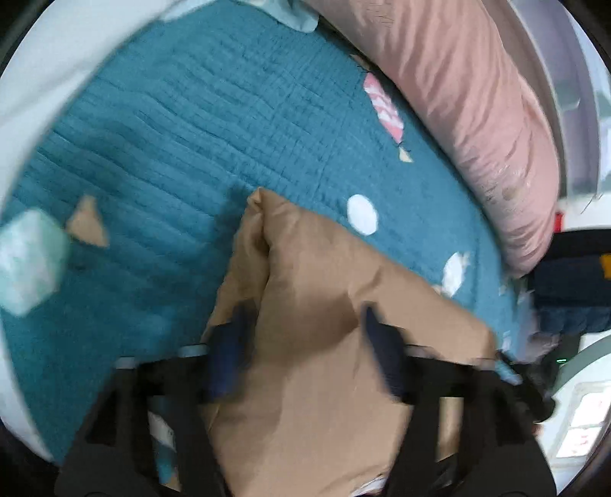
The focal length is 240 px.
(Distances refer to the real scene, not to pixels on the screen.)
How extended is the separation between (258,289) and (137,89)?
0.581 ft

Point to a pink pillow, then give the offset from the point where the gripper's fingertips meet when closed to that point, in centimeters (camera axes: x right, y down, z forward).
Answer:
(477, 114), offset (23.7, -22.1, 9.1)

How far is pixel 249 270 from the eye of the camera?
0.119 m

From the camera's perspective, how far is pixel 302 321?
0.369 ft

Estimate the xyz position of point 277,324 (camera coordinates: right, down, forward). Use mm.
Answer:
(-15, 37, 111)

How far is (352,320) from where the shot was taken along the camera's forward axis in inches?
4.96

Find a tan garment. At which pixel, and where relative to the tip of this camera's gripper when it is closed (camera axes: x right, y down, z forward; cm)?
(325, 344), offset (1.0, 1.5, -1.6)

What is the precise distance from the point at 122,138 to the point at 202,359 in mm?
152

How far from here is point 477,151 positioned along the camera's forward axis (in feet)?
0.889

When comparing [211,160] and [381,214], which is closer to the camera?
[211,160]

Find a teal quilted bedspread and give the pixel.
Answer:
[214,126]

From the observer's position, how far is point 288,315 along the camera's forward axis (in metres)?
0.112

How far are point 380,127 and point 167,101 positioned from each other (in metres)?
0.235

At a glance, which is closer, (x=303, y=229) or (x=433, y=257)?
(x=303, y=229)

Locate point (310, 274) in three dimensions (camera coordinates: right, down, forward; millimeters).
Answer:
(2, 13, 120)

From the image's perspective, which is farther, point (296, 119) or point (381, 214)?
point (381, 214)

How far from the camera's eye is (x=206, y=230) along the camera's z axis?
145 mm

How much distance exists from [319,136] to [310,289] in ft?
0.491

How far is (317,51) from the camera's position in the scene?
21.1cm

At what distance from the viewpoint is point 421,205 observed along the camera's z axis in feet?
0.929
